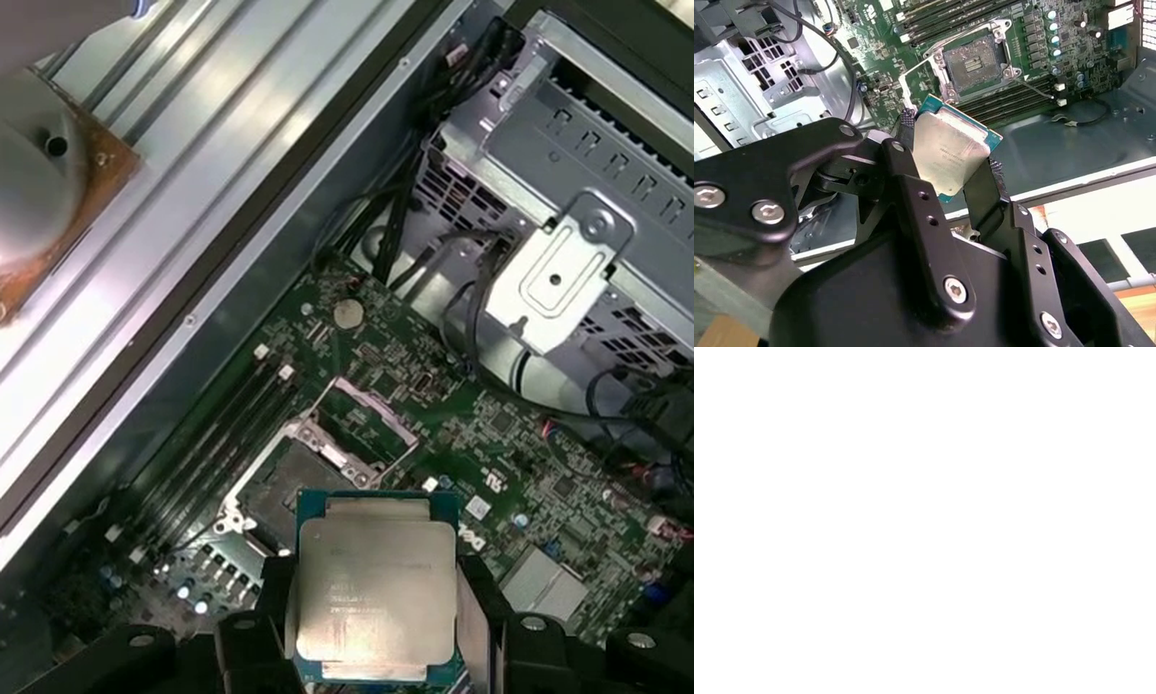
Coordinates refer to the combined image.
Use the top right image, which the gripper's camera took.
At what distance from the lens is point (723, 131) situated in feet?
0.991

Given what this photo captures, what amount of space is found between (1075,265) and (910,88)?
298 mm

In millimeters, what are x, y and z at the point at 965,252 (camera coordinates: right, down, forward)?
(12, 23, 84)

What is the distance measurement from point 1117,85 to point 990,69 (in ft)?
0.515

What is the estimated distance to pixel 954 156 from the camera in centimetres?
14.5

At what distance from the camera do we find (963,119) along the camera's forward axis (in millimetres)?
146

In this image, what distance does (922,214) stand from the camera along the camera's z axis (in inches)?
3.13

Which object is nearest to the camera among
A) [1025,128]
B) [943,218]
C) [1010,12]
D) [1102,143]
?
[943,218]

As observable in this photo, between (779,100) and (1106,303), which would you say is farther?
(779,100)

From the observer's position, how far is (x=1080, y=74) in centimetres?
33.3

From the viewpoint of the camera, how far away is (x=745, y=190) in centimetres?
6.5

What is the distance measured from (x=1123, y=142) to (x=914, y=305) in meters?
0.292

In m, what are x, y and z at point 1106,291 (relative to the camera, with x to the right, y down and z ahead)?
(0.058, 0.038, 0.091)

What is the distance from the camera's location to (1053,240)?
0.110 metres

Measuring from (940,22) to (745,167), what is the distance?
29.6 centimetres

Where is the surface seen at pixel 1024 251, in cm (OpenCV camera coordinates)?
(3.2, 2.5, 9.0)

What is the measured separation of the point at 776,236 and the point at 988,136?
115 millimetres

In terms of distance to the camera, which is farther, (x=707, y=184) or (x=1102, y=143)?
(x=1102, y=143)

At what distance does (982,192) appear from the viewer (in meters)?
0.138

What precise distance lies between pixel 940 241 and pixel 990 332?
0.077 ft

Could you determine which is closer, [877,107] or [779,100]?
[779,100]

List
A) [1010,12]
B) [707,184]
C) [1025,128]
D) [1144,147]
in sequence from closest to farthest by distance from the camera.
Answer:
[707,184] < [1144,147] < [1010,12] < [1025,128]

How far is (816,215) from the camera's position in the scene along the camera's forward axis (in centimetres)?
36.5
